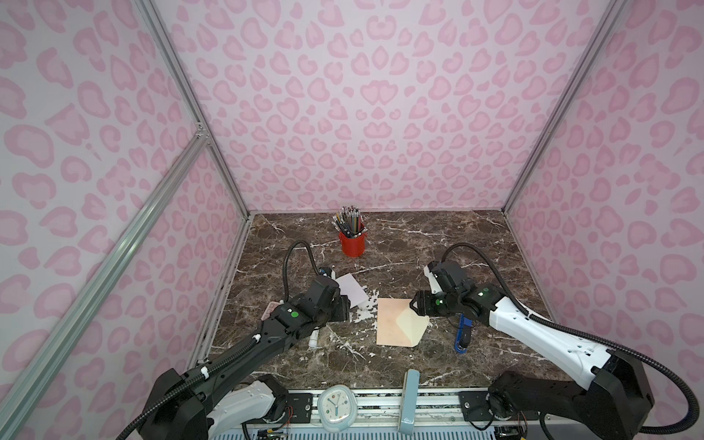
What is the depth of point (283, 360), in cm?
83.6
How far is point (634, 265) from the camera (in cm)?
70.4
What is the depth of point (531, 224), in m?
1.110
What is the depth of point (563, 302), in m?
0.941
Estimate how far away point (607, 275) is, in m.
0.779
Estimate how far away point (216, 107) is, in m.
0.909
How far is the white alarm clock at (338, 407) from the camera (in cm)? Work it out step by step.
Real size ≈ 11.1 cm
Endpoints: (317, 407), (359, 407)
Size in the image = 359 - 317 = 42 px
Focal length ≈ 270 px
Distance from the camera = focal length × real size / size in the image = 270 × 11.1 / 42 = 71.4 cm
